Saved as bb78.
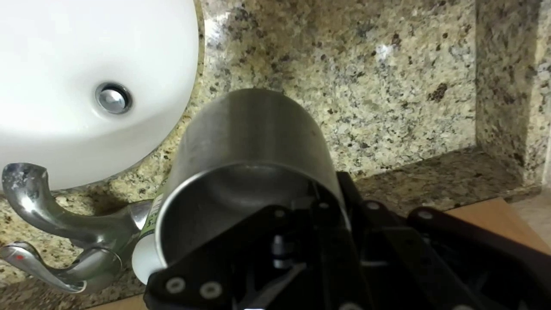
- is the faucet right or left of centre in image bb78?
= left
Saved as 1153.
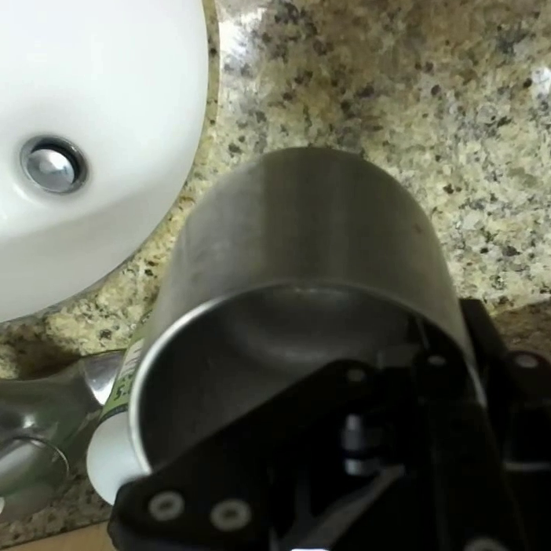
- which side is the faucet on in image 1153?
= left
